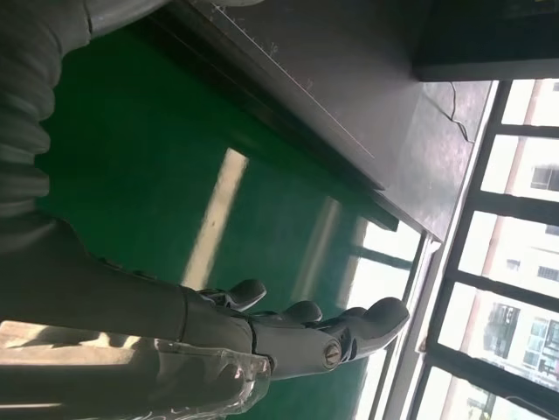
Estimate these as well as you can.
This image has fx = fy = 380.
camera proximity the point at column 467, row 101 vs the point at column 479, row 215 = The point at column 467, row 101.
d_depth(the point at column 547, row 87, the point at column 417, row 174) = 2.3 m.
Euclidean distance the point at column 498, row 276 to the point at column 509, row 150 = 1.0 m.
the point at column 509, row 150 depth (from camera) = 2.8 m.
the point at column 417, row 174 → the point at column 547, row 87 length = 3.1 m.
